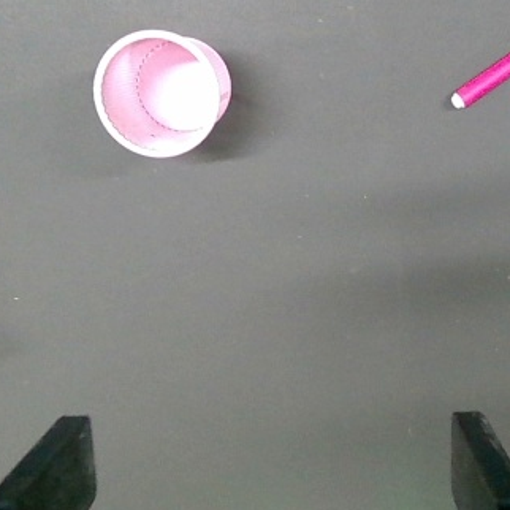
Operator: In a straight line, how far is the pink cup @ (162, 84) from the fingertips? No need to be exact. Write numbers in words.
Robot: Seventeen inches.
